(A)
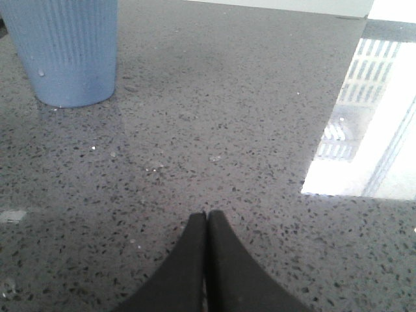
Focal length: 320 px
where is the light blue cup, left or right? left
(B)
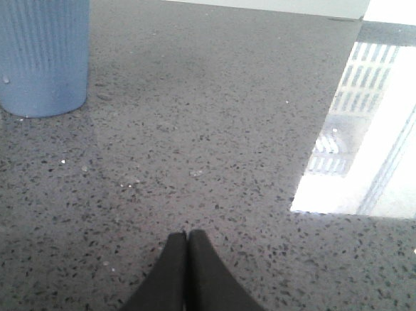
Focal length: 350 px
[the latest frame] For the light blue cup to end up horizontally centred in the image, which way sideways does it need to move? right
